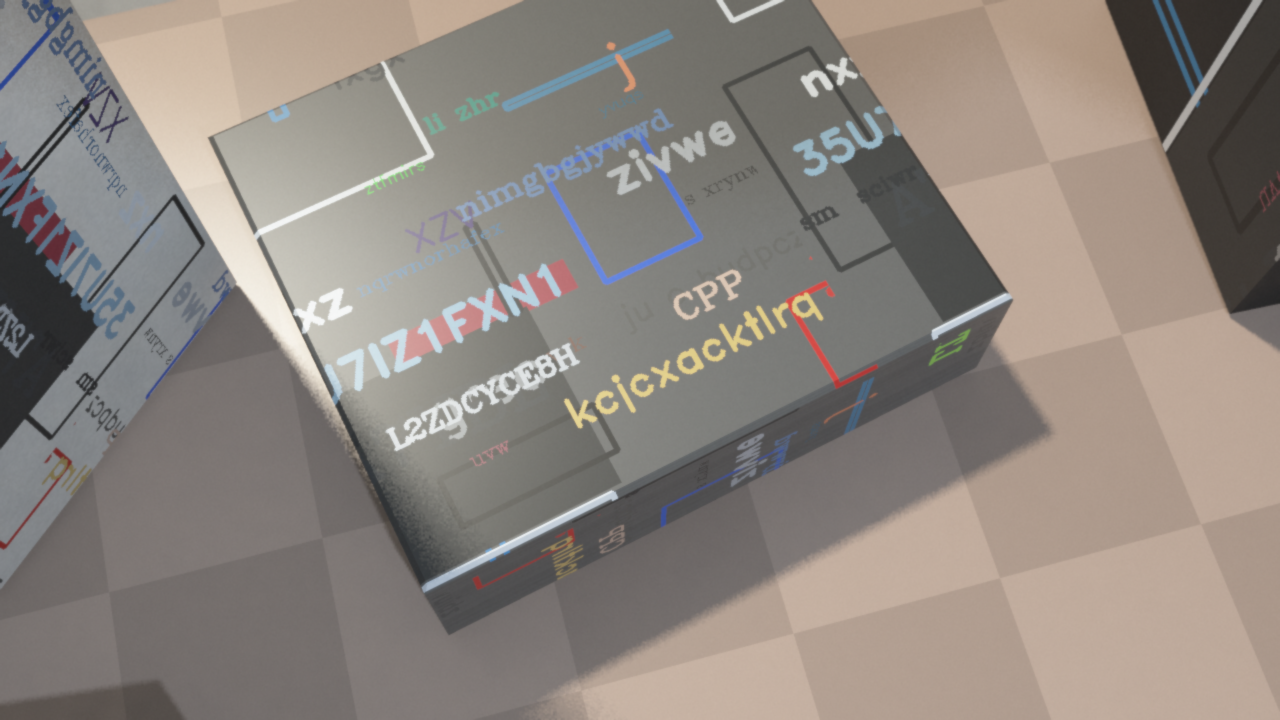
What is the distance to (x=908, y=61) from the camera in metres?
0.240

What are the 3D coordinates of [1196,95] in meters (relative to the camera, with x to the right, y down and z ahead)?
(0.081, -0.038, 0.220)

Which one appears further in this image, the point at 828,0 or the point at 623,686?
the point at 828,0

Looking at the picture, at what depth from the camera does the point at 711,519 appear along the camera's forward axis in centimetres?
21.2

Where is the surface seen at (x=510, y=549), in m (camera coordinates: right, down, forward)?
(-0.016, 0.023, 0.185)

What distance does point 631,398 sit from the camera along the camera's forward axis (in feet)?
0.630

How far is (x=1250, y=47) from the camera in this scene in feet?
0.663

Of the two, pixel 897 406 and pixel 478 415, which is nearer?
pixel 478 415

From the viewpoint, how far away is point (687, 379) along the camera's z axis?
19.3 cm

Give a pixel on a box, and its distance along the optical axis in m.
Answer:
[603, 272], 0.199 m

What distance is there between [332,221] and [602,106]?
0.131ft

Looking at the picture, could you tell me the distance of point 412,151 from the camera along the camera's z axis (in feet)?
0.674

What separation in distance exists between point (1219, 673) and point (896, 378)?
0.194 feet

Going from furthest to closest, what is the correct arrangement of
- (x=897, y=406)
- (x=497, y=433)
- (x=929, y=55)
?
(x=929, y=55) > (x=897, y=406) > (x=497, y=433)

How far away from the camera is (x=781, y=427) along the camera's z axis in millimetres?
196

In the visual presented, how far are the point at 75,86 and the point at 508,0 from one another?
0.301 feet

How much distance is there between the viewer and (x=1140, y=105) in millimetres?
237

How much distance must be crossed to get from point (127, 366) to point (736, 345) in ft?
0.277
